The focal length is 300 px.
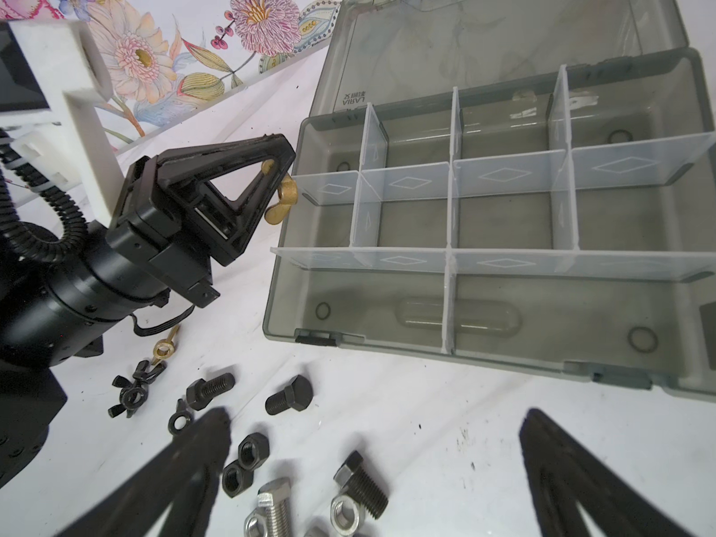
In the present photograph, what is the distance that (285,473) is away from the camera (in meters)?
0.268

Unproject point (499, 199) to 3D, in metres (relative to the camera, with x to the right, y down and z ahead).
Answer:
(0.121, -0.055, 0.248)

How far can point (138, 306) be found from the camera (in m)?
0.200

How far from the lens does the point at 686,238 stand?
184 millimetres

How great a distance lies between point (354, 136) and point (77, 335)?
260mm

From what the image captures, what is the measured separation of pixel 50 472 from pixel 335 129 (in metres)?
0.501

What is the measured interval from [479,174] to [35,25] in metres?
0.246

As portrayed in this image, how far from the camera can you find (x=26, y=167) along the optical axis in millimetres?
155

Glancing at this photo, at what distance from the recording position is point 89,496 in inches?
13.82

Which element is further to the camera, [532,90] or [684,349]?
[532,90]

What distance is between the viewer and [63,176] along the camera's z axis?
162 mm

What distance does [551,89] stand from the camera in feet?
0.718

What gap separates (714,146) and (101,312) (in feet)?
1.221

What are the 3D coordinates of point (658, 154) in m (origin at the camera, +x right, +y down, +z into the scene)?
(0.187, -0.066, 0.174)

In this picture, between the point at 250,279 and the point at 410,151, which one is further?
the point at 250,279

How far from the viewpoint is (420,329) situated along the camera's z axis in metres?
0.251

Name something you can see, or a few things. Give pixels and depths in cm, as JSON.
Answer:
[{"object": "bench", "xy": [455, 419], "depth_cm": 22.4}, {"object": "brass wing nut", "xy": [284, 193], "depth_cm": 21.6}, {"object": "grey translucent organizer box", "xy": [510, 365], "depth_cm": 18.6}, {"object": "thin brass eye screw", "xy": [164, 346], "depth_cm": 35.2}]

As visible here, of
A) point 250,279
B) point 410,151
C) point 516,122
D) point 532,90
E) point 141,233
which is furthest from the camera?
point 250,279
